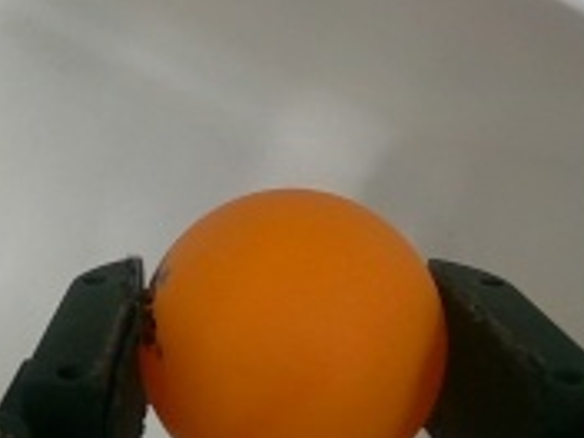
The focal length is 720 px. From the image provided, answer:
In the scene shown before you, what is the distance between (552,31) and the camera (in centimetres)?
24.3

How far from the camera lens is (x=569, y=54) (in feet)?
0.792

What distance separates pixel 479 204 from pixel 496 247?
0.050ft

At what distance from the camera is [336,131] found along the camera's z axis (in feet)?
0.806

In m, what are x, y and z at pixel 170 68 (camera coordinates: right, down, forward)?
(-0.041, -0.051, 0.244)

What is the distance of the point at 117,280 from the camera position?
9.7 centimetres

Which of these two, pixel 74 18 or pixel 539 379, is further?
pixel 74 18

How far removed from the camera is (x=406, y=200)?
245mm

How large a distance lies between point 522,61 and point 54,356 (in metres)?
0.206

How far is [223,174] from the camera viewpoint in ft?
0.807

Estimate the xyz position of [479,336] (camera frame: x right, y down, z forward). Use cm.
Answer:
(2.2, 1.4, 8.8)

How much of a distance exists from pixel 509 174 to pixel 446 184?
20 millimetres

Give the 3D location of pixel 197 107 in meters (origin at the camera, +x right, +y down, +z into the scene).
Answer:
(-0.032, -0.037, 0.245)

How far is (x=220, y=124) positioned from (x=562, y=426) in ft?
0.615

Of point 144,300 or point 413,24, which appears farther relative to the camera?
point 413,24

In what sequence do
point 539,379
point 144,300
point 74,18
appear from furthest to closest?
1. point 74,18
2. point 144,300
3. point 539,379

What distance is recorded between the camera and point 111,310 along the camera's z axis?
8.7 cm

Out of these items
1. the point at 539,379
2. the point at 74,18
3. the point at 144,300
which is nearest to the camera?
the point at 539,379

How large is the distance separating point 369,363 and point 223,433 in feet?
0.062

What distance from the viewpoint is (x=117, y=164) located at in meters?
0.247

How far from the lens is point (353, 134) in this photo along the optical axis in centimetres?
24.6
